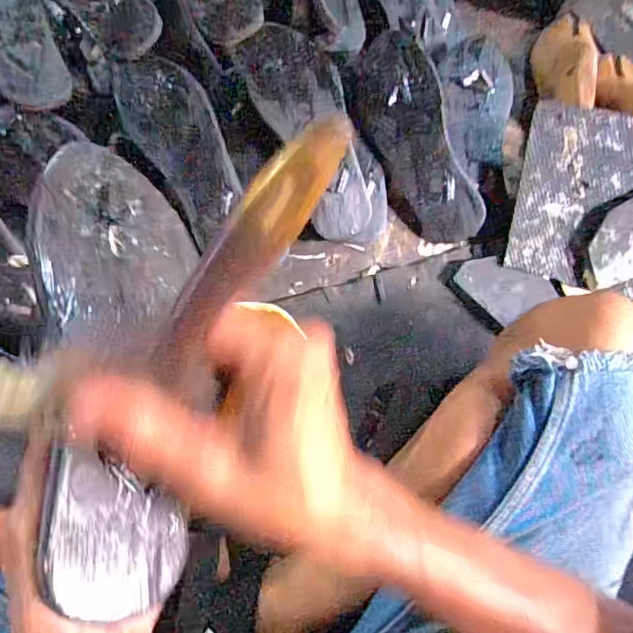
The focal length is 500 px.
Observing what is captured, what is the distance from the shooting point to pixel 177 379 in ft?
0.701

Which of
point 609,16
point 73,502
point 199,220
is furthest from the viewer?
point 609,16

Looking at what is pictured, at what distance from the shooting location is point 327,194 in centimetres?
56.2

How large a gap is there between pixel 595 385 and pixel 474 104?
38.5cm

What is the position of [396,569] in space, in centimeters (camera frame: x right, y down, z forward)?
(3.8, 12.2, 24.3)

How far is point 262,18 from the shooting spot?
54.7 centimetres

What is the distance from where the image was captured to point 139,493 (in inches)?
9.93

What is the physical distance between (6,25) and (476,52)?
1.757ft

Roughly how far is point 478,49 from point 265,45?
10.49 inches

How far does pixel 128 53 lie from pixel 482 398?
51.7 centimetres

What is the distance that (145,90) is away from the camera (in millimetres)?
557

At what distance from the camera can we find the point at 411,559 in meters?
0.245

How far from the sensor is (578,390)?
375 millimetres

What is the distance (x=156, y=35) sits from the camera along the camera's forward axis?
55.2cm

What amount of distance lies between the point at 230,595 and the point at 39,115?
0.510 metres

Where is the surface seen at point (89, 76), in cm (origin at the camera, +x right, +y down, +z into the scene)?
(-26.3, -27.8, 58.1)

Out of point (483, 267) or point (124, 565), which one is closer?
point (124, 565)

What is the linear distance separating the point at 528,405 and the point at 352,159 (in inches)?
12.72

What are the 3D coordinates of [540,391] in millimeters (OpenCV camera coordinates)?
(172, 58, 386)

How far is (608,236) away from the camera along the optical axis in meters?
0.545

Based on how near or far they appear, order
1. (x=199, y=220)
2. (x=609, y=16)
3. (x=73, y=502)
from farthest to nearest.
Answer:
(x=609, y=16)
(x=199, y=220)
(x=73, y=502)

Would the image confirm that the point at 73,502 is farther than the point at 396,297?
No
